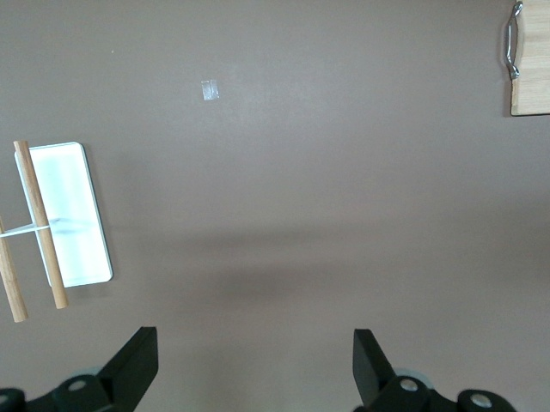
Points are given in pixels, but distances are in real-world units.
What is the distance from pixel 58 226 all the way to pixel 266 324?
403 mm

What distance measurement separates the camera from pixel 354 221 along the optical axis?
0.592m

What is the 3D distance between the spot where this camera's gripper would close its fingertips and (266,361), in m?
0.520

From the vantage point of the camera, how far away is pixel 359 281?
61.2 centimetres

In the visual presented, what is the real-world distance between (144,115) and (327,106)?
30.3 cm

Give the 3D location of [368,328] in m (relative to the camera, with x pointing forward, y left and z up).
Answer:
(0.629, -0.171, -0.225)

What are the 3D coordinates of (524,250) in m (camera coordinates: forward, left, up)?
(0.615, -0.460, -0.076)

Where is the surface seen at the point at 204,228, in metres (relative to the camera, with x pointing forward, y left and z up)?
(0.583, 0.127, -0.033)

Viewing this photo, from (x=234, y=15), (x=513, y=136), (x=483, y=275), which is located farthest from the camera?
(x=483, y=275)

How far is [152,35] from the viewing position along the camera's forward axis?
526 millimetres

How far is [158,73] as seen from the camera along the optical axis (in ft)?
1.758

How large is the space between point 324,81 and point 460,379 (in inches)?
24.84

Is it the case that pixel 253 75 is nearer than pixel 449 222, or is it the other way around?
pixel 253 75

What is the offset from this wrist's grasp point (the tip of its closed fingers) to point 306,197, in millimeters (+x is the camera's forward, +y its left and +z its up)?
(417, -60, 83)

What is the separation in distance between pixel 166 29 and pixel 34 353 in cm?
61.9

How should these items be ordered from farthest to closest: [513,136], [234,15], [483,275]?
[483,275] > [513,136] > [234,15]

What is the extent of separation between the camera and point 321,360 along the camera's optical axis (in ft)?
2.087

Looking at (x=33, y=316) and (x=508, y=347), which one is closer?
(x=33, y=316)

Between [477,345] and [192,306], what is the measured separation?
1.816ft

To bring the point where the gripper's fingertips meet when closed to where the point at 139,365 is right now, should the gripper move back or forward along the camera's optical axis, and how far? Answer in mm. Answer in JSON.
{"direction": "back", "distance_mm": 34}

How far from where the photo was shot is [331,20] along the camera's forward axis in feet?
1.750

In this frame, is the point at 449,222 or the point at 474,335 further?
the point at 474,335

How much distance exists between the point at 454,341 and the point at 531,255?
0.217m

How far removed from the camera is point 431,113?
1.856 feet

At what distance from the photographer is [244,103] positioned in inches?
21.64

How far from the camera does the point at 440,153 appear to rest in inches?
22.76

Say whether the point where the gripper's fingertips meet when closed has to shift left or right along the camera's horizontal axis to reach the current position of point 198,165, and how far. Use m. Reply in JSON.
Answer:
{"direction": "left", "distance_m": 0.123}
